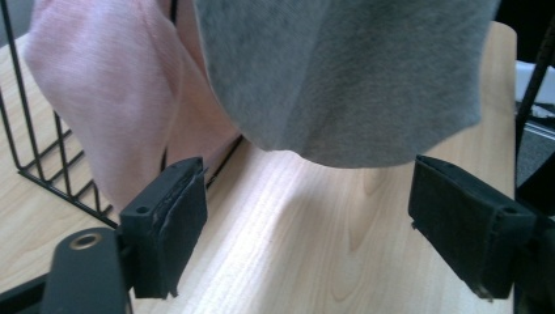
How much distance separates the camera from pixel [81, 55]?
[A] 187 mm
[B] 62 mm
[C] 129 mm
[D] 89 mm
[C]
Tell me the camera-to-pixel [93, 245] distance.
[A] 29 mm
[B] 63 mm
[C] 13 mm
[B]
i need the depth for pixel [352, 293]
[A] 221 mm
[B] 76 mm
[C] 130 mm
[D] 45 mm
[A]
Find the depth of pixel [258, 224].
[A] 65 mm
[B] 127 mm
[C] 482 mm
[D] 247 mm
[D]
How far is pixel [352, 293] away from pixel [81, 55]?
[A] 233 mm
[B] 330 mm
[A]
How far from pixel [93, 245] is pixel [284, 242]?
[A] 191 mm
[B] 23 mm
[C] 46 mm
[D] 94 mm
[A]
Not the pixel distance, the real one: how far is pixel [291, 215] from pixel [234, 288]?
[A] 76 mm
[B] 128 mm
[A]
